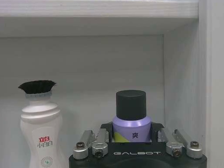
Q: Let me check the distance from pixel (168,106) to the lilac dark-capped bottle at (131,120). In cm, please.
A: Roughly 9.9 centimeters
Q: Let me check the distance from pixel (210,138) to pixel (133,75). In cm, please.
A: Roughly 13.5 centimeters
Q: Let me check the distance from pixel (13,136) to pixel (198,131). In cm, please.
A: Roughly 23.6 centimeters
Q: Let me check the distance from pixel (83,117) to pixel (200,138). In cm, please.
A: Roughly 15.6 centimeters
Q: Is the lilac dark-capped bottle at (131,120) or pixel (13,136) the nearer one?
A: The lilac dark-capped bottle at (131,120)
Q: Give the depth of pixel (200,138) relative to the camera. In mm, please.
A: Roughly 169 millimeters
